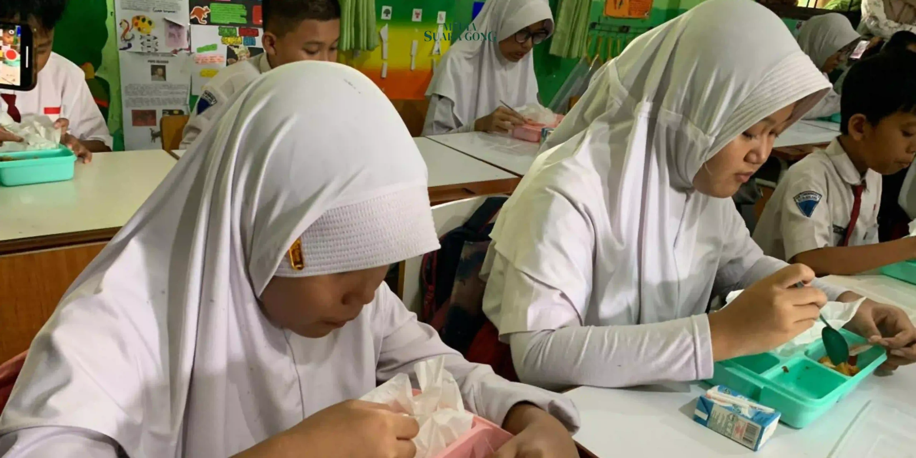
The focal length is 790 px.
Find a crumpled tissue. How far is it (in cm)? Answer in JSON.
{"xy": [814, 332], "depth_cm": 121.3}
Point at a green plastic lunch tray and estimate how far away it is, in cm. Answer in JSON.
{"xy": [796, 380], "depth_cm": 115.1}
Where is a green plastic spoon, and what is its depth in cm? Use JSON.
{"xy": [833, 341], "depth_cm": 118.0}
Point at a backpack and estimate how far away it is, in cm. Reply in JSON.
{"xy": [463, 291], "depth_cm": 135.9}
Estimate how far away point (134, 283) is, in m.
0.847
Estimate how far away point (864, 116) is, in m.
1.808
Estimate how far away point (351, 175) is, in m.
0.855
